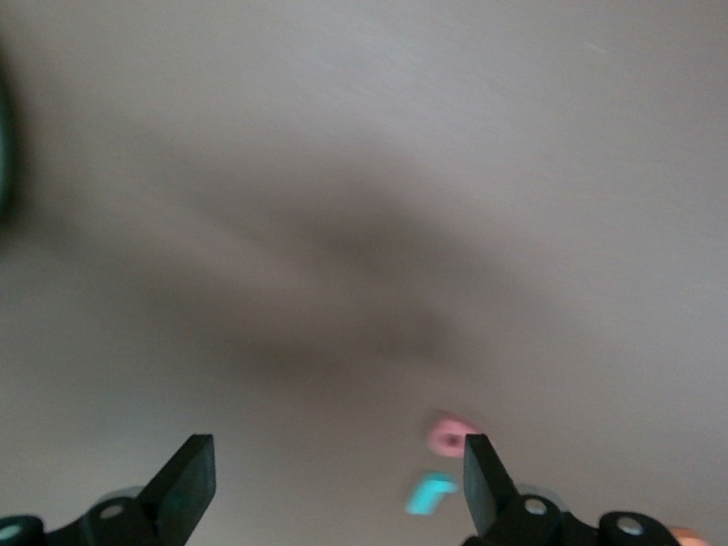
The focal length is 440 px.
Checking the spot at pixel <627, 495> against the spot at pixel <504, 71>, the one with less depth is the spot at pixel <504, 71>.
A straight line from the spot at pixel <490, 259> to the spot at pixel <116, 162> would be 20.6cm long.
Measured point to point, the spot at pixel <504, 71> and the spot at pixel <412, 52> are 4.5cm apart.
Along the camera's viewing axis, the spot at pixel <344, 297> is 25.1cm out.
